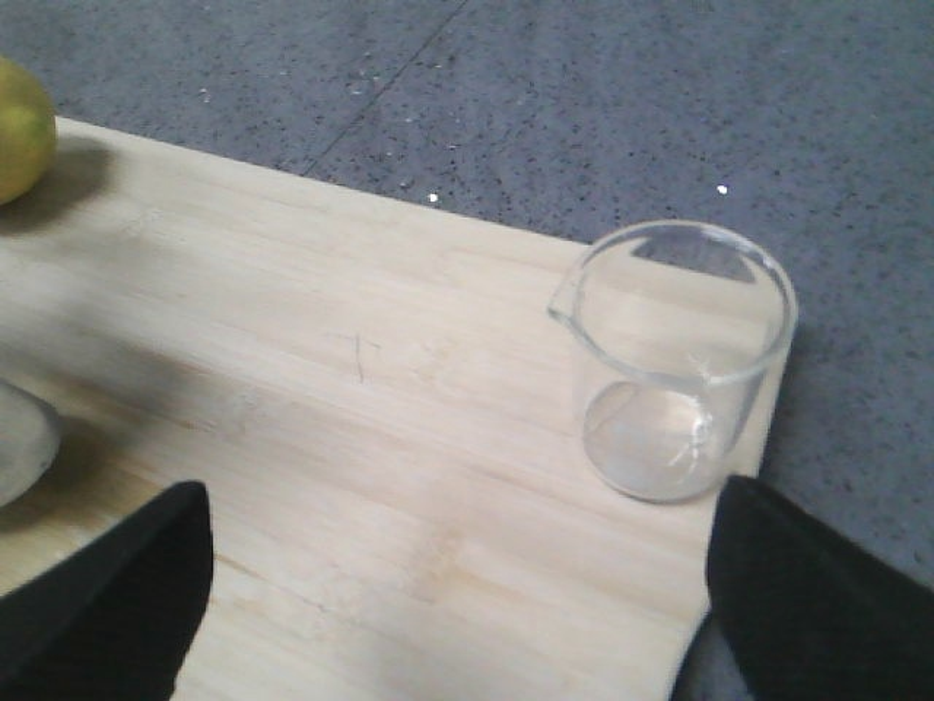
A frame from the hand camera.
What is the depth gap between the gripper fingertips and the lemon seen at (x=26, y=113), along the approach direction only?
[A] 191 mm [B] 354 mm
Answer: [A] 191 mm
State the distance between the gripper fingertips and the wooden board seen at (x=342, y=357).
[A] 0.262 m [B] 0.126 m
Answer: [B] 0.126 m
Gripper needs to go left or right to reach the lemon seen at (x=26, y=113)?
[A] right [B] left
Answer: [B] left
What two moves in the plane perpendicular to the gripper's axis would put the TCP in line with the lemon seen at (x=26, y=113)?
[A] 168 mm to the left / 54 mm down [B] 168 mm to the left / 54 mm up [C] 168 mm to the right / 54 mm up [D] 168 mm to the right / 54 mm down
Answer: [B] 168 mm to the left / 54 mm up
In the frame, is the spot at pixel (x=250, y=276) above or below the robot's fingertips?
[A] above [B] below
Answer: [A] above
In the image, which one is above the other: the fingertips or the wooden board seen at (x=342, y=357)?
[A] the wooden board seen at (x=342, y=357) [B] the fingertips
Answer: [A] the wooden board seen at (x=342, y=357)
